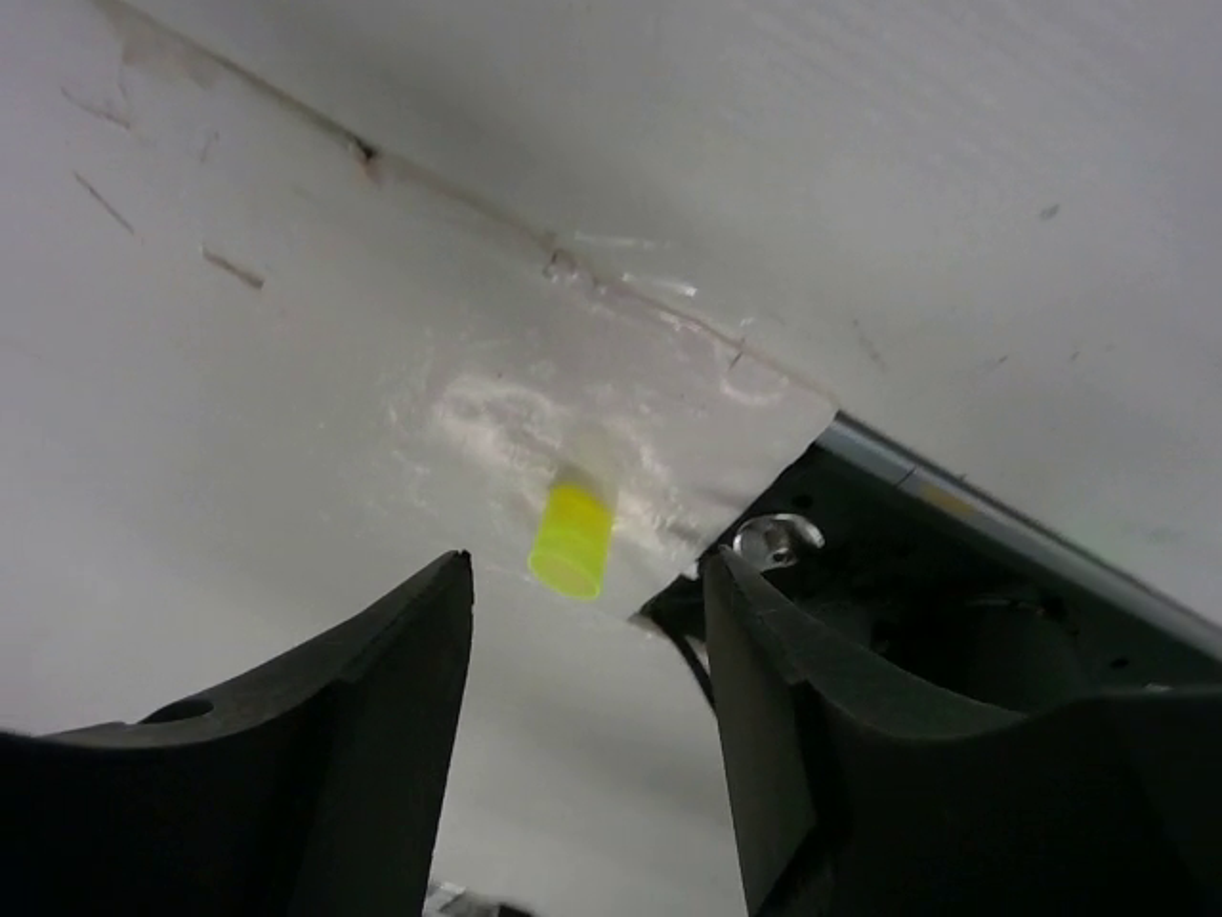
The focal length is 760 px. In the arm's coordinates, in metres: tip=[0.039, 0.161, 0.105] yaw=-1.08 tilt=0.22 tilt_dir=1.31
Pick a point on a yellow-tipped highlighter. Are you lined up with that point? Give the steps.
Yellow-tipped highlighter: at (569, 549)
Going straight down, the gripper lands at: (645, 329)
Gap right in the image ≈ -0.021 m
Gap up in the image ≈ -0.066 m
Image right, in the arm's axes = (cos(yaw), sin(yaw)) = (cos(-1.08), sin(-1.08)) = (0.471, -0.882)
Image up, in the arm's axes = (-sin(yaw), cos(yaw)) = (0.882, 0.471)
Move = gap right · image right + gap up · image up = -0.021 · (0.471, -0.882) + (-0.066) · (0.882, 0.471) = (-0.068, -0.013) m
Goal = tip + move = (0.039, 0.161) + (-0.068, -0.013) = (-0.029, 0.148) m
Length of the move = √((-0.068)² + (-0.013)²) = 0.069 m
Lined up (within 0.02 m)? 0.069 ≥ 0.02, so no
